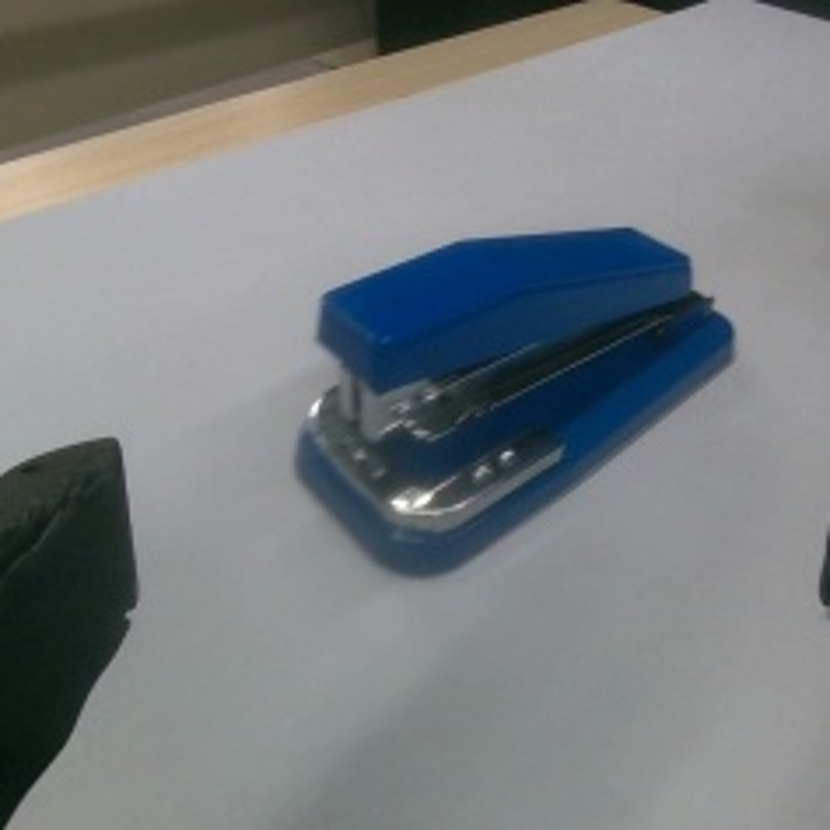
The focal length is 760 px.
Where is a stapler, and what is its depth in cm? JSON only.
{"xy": [520, 344], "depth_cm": 17.8}
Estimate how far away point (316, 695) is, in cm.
15.8
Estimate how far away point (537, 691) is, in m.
0.16
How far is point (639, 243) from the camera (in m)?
0.21
